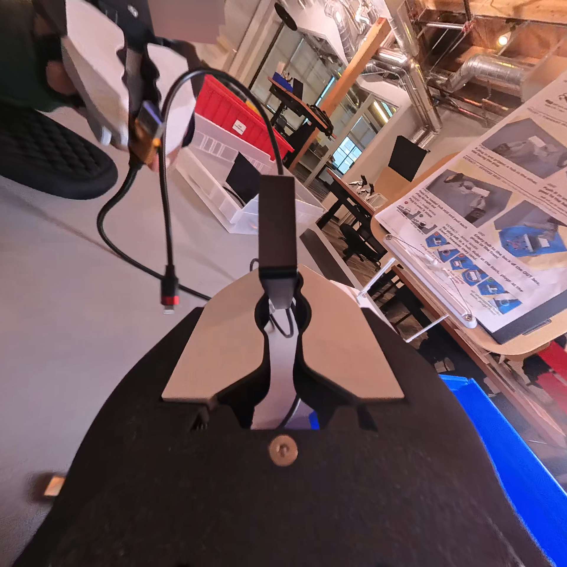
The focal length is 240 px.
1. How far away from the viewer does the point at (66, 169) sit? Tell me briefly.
I'd say 24.7 centimetres.
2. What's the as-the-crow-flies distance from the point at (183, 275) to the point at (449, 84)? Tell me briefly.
approx 500.7 centimetres
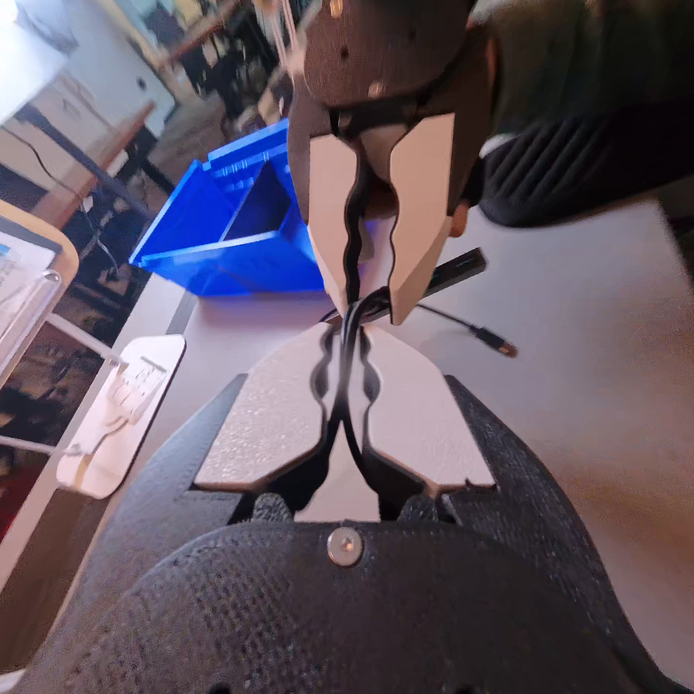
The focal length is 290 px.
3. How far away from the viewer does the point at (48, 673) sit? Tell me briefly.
I'd say 4.0 centimetres.
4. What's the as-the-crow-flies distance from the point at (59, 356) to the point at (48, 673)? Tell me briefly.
approx 284.6 centimetres
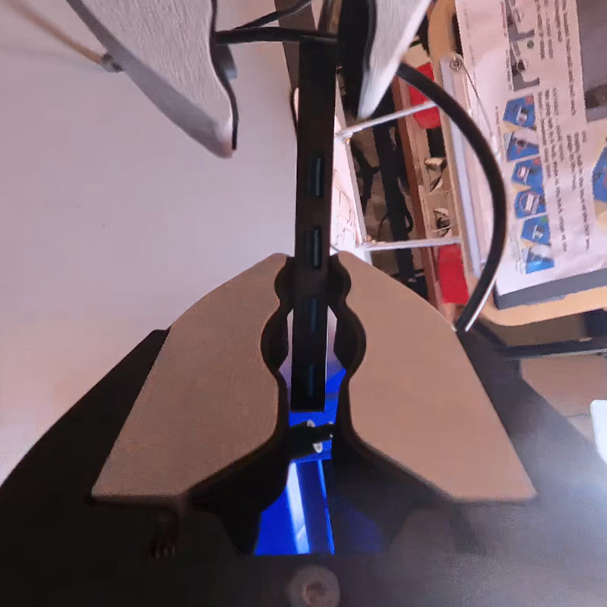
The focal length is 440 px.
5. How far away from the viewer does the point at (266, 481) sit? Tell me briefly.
I'd say 7.3 centimetres.
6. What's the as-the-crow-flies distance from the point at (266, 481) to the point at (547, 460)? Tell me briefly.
approx 4.5 centimetres
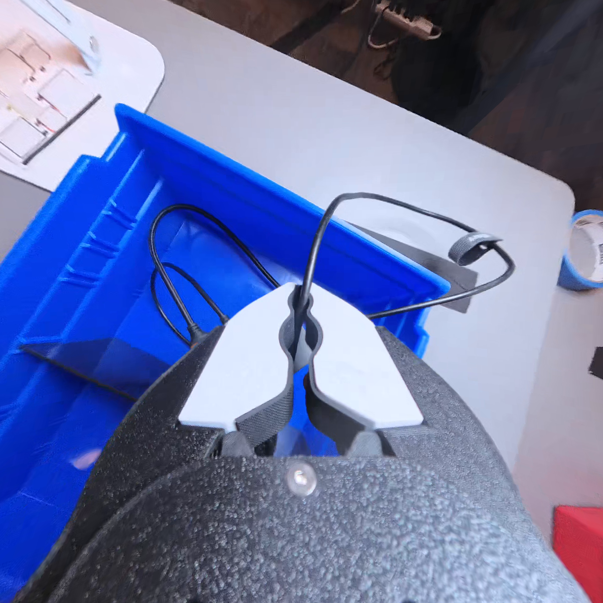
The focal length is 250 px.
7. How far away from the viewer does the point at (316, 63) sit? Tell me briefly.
I'd say 107.9 centimetres.
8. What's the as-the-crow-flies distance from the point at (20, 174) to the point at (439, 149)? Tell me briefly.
approx 39.9 centimetres
